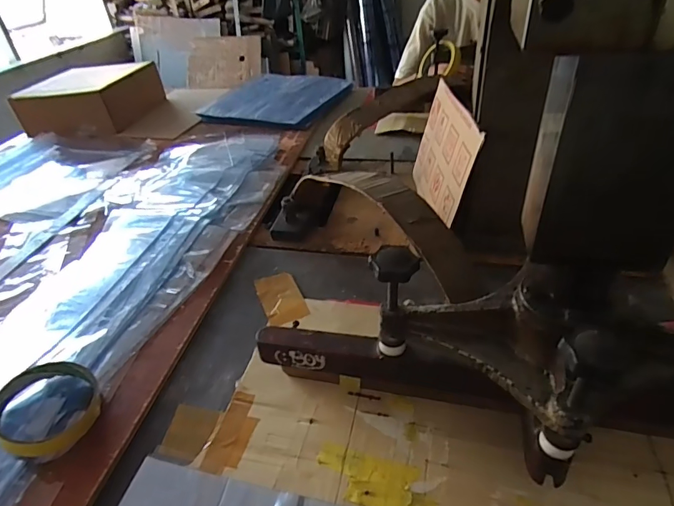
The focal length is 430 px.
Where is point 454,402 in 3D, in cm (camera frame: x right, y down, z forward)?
(10.7, 13.6, 39.8)

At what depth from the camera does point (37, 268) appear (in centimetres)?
61.4

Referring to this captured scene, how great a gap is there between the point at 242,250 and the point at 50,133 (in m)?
0.72

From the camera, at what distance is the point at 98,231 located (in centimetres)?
67.2

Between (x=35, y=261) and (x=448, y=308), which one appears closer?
(x=448, y=308)

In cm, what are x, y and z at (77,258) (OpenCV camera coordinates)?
(-37.9, 0.8, 62.6)

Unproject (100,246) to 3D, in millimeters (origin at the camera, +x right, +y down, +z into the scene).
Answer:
(-357, -10, 647)

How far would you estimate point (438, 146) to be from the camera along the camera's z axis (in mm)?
631

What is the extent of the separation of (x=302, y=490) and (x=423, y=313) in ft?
0.56

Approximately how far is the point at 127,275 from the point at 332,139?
383 millimetres

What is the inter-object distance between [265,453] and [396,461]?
0.11 m

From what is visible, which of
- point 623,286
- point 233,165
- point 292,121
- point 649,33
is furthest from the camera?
point 292,121

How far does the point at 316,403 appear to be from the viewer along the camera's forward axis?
41.3 centimetres

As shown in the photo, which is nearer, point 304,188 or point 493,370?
point 493,370

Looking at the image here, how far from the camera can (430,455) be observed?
0.36m

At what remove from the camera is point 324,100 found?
1043 mm

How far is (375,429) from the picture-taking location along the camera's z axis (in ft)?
1.27

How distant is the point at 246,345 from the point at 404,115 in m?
0.65

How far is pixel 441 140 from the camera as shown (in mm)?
622

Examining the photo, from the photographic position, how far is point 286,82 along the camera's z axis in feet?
3.77

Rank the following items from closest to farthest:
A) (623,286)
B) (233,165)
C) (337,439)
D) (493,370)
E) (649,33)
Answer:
(649,33)
(493,370)
(337,439)
(623,286)
(233,165)

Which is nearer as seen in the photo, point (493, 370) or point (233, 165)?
point (493, 370)

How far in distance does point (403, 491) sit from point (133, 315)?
1.173 ft
